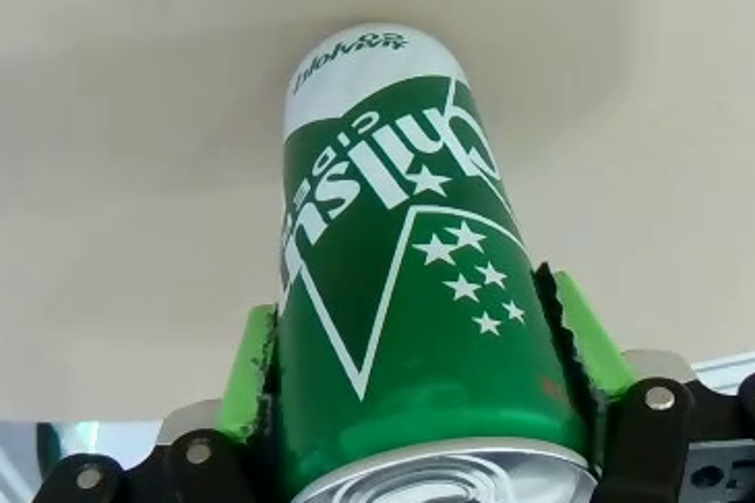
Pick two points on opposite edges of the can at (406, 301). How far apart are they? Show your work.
Physical size ≈ 4.4 cm
Edge pixels: (283, 306), (537, 296)
Size in pixels = √((537 - 283)² + (306 - 296)²) = 254 px
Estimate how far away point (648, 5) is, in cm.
20.7
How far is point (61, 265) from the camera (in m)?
0.25
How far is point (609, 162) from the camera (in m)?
0.24
